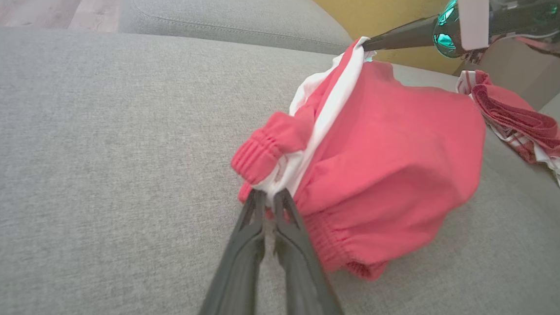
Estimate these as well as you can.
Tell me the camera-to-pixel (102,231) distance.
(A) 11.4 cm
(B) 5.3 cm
A
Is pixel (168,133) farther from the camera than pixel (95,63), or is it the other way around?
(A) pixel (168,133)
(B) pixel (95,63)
B
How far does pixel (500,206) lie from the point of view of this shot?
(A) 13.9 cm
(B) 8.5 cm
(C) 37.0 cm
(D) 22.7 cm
D
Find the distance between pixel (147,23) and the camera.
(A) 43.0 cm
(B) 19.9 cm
A
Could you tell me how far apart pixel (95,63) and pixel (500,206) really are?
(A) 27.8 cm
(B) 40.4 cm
B
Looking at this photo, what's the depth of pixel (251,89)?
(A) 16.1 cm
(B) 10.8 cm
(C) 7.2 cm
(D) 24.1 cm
D
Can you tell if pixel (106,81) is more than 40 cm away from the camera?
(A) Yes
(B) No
B
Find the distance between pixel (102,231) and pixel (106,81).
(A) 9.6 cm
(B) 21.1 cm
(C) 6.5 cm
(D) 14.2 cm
D
